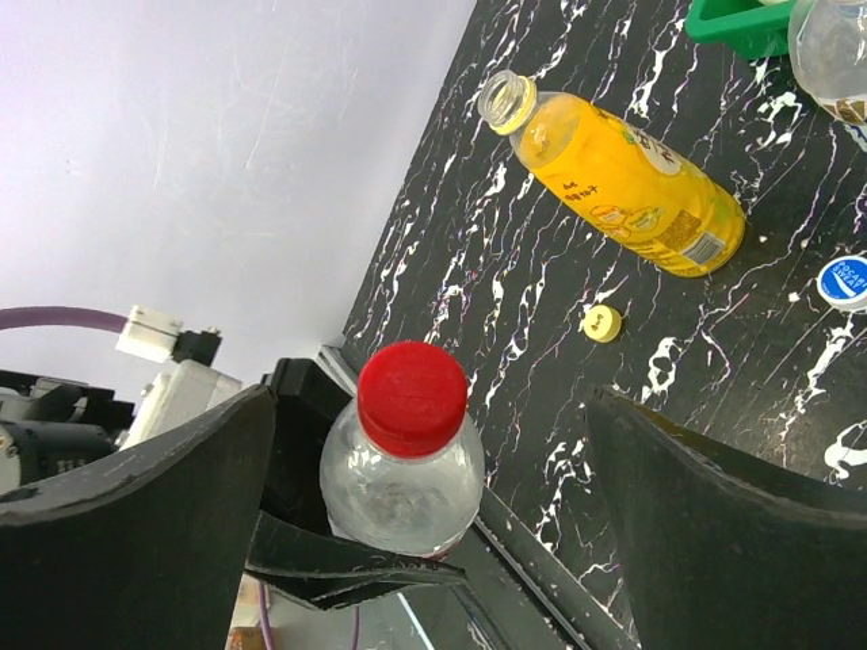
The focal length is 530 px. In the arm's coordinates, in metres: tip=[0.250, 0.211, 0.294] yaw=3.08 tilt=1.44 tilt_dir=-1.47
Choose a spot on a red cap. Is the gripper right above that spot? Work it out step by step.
Red cap: at (411, 385)
Going straight down, the gripper lands at: (432, 399)
Offset right in the image ≈ 0.002 m
Offset up in the image ≈ 0.002 m
Image right, in the arm's axes = (cos(yaw), sin(yaw)) = (cos(3.08), sin(3.08)) = (-0.998, 0.062)
Image up, in the arm's axes = (-sin(yaw), cos(yaw)) = (-0.062, -0.998)
Move = offset right × image right + offset up × image up = 0.002 × (-0.998, 0.062) + 0.002 × (-0.062, -0.998) = (-0.002, -0.002) m
Target = tip + move = (0.250, 0.211) + (-0.002, -0.002) = (0.248, 0.209) m
Length of the move = √((-0.002)² + (-0.002)²) = 0.003 m
Lined up (within 0.02 m)? 0.003 < 0.02, so yes
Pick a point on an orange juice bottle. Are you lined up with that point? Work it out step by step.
Orange juice bottle: at (618, 176)
Going straight down, the gripper lands at: (432, 399)
Offset right in the image ≈ -0.001 m
Offset up in the image ≈ 0.166 m
Image right, in the arm's axes = (cos(yaw), sin(yaw)) = (cos(3.08), sin(3.08)) = (-0.998, 0.062)
Image up, in the arm's axes = (-sin(yaw), cos(yaw)) = (-0.062, -0.998)
Move = offset right × image right + offset up × image up = -0.001 × (-0.998, 0.062) + 0.166 × (-0.062, -0.998) = (-0.009, -0.166) m
Target = tip + move = (0.250, 0.211) + (-0.009, -0.166) = (0.241, 0.045) m
Length of the move = √((-0.009)² + (-0.166)²) = 0.166 m
Lined up (within 0.02 m)? 0.166 ≥ 0.02, so no
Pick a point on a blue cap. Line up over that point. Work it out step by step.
Blue cap: at (841, 283)
Going straight down, the gripper lands at: (432, 399)
Offset right in the image ≈ 0.055 m
Offset up in the image ≈ 0.114 m
Image right, in the arm's axes = (cos(yaw), sin(yaw)) = (cos(3.08), sin(3.08)) = (-0.998, 0.062)
Image up, in the arm's axes = (-sin(yaw), cos(yaw)) = (-0.062, -0.998)
Move = offset right × image right + offset up × image up = 0.055 × (-0.998, 0.062) + 0.114 × (-0.062, -0.998) = (-0.062, -0.110) m
Target = tip + move = (0.250, 0.211) + (-0.062, -0.110) = (0.188, 0.101) m
Length of the move = √((-0.062)² + (-0.110)²) = 0.126 m
Lined up already (within 0.02 m)? 0.126 ≥ 0.02, so no
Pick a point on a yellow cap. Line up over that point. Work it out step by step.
Yellow cap: at (603, 321)
Going straight down, the gripper lands at: (432, 399)
Offset right in the image ≈ -0.106 m, after correcting for the viewing angle (in raw pixels, the point is right of the landing spot)
Offset up in the image ≈ 0.161 m
Image right, in the arm's axes = (cos(yaw), sin(yaw)) = (cos(3.08), sin(3.08)) = (-0.998, 0.062)
Image up, in the arm's axes = (-sin(yaw), cos(yaw)) = (-0.062, -0.998)
Move = offset right × image right + offset up × image up = -0.106 × (-0.998, 0.062) + 0.161 × (-0.062, -0.998) = (0.096, -0.167) m
Target = tip + move = (0.250, 0.211) + (0.096, -0.167) = (0.346, 0.044) m
Length of the move = √(0.096² + (-0.167)²) = 0.193 m
Lined up already (within 0.02 m)? 0.193 ≥ 0.02, so no
